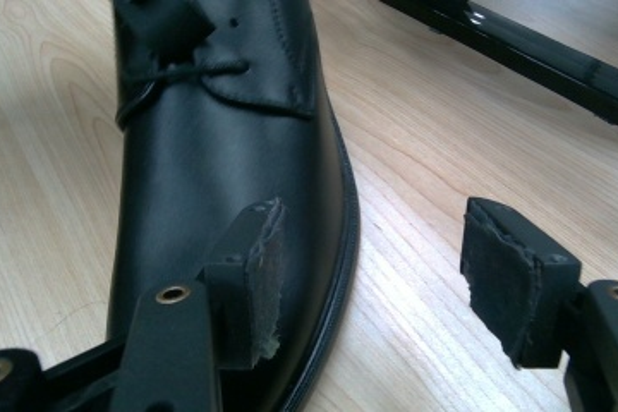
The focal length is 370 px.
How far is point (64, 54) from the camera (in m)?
0.291
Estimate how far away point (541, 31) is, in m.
0.267
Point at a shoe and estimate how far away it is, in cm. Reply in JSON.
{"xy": [234, 145], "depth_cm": 13.9}
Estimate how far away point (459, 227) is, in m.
0.189
